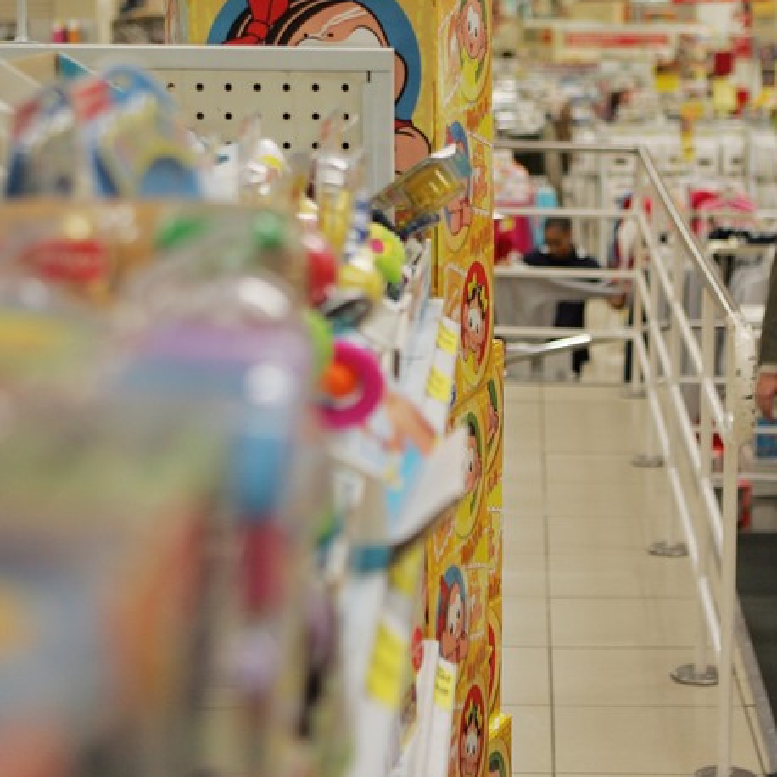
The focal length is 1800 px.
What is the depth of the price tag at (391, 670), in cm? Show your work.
Edge pixels: (394, 627), (382, 705)
Actual span ≈ 4.8 cm
Span in pixels = √((394 − 382)² + (705 − 627)²) = 79 px
Distance from the camera = focal length × actual span ÷ span in pixels = 1800 × 4.8 ÷ 79 = 109.4 cm
